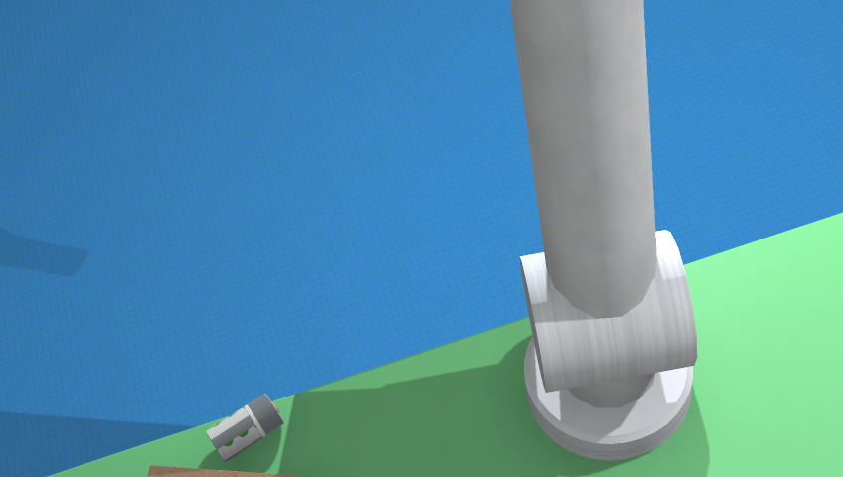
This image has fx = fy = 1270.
Input: narrower than 1 centimeter, the battery at pixel (245, 427)? Return a boolean.
Output: false
Input: What's the overall length of the battery at pixel (245, 427)?
Output: 4.9 centimeters
Input: Where along the depth axis is the battery at pixel (245, 427), counting from the camera?
Output: 89.0 centimeters
